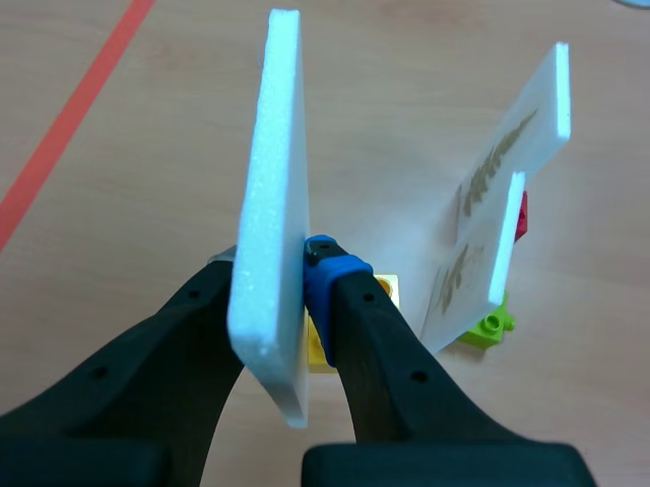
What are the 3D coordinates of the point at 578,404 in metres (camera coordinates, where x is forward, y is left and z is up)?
(0.228, -0.143, -0.095)

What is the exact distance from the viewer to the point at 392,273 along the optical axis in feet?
0.848

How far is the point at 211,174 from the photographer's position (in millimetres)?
286

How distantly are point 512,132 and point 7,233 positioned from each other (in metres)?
0.317

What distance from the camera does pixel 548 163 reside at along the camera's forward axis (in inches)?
11.87

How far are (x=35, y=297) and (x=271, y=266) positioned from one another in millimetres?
250

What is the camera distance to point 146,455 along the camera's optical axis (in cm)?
4.5

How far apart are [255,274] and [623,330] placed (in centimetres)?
27.4

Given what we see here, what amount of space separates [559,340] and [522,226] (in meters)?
0.074

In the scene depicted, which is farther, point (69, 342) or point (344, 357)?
point (69, 342)

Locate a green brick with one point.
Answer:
[486, 327]

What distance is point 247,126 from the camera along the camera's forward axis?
0.306m

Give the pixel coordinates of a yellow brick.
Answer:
[318,350]

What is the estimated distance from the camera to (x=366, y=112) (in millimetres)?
316

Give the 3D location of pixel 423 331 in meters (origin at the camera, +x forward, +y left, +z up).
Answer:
(0.242, -0.056, -0.055)

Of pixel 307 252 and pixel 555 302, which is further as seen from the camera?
pixel 555 302

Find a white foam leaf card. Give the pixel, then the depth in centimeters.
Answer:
[271,203], 7.1 centimeters

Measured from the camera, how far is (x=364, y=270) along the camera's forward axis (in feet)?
0.324

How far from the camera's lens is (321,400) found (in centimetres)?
22.4

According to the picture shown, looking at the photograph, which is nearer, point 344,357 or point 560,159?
point 344,357
